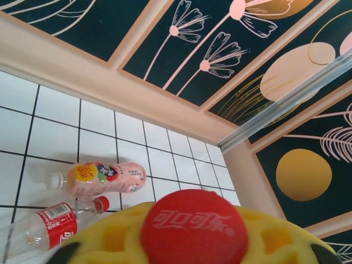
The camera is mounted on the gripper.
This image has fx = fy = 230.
Check which of the spot at column 248, row 133 and the pink bottle at column 107, row 177 is farther from the camera.
(A) the spot at column 248, row 133
(B) the pink bottle at column 107, row 177
Answer:
(A) the spot at column 248, row 133
Which of the two, the spot at column 323, row 191 or the spot at column 17, row 103, is further from the camera?
(A) the spot at column 323, row 191
(B) the spot at column 17, row 103
Answer:
(A) the spot at column 323, row 191
Which one is farther, camera-wise: the spot at column 200, row 130 or the spot at column 326, row 170?
(A) the spot at column 200, row 130
(B) the spot at column 326, row 170
Answer:
(A) the spot at column 200, row 130
Ranking the spot at column 171, row 79 and the spot at column 90, row 45 by distance from the camera, which comes out farther?
(A) the spot at column 171, row 79
(B) the spot at column 90, row 45
Answer:
(A) the spot at column 171, row 79
Let me check the distance from the spot at column 90, row 45 to the spot at column 17, row 103.
(A) 4.5 in
(B) 14.5 in
(C) 8.1 in
(D) 2.5 in
Answer:
(C) 8.1 in
